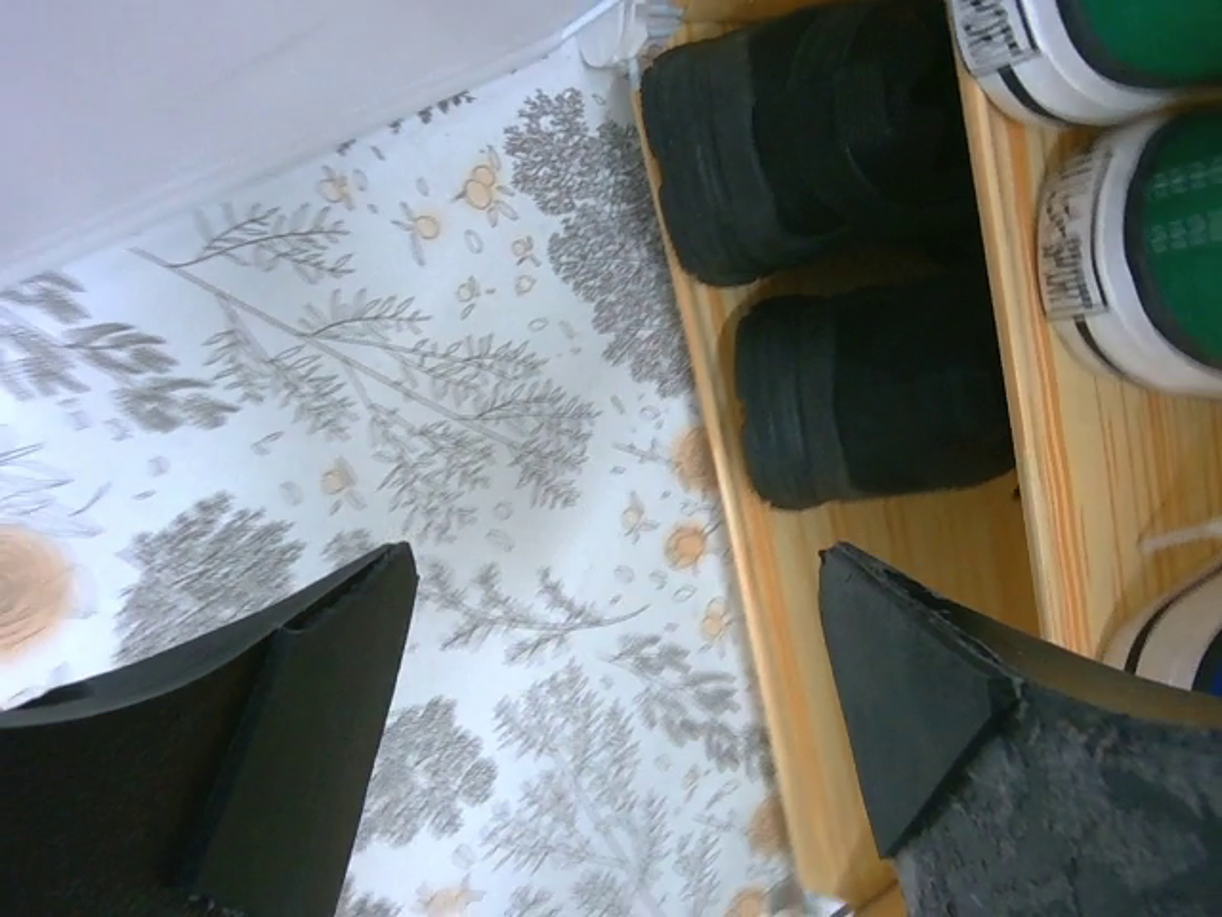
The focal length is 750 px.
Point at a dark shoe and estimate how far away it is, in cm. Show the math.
Pixel: (871, 390)
Endpoints: (856, 291), (885, 495)
Size in the image = √((885 - 856)² + (495 - 291)²) = 206 px
Real size ≈ 7.7 cm
Depth = focal length × real size / size in the image = 750 × 7.7 / 206 = 28.0 cm
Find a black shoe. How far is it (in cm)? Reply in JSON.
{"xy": [804, 132], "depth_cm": 22.3}
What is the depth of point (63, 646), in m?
0.22
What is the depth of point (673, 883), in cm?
32.3
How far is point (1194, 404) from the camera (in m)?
0.22
